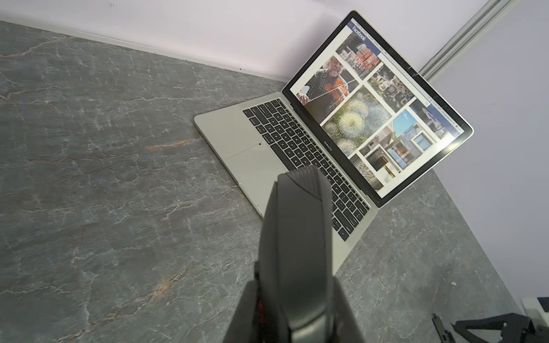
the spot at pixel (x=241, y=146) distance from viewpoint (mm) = 407
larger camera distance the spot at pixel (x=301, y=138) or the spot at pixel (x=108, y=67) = spot at pixel (x=301, y=138)
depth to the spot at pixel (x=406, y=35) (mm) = 602
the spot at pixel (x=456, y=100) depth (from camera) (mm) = 663
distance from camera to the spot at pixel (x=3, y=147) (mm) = 274
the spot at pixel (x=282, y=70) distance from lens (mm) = 589
